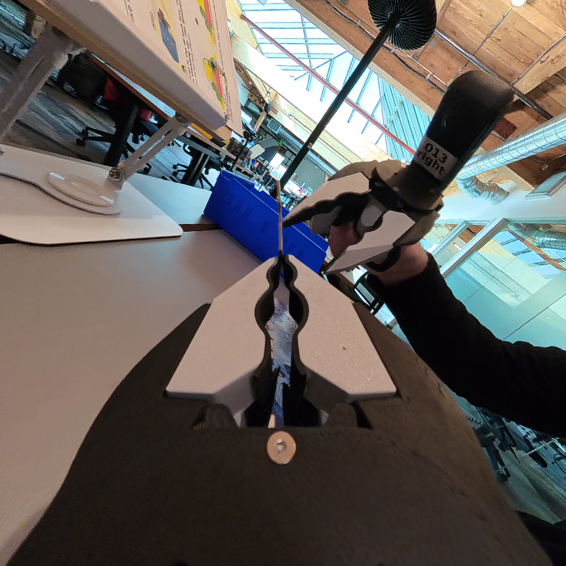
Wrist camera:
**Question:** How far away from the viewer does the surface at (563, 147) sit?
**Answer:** 9.7 feet

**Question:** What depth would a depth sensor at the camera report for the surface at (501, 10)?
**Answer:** 7.7 feet

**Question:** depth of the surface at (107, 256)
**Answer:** 0.8 feet

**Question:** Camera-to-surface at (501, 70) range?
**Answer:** 9.3 feet

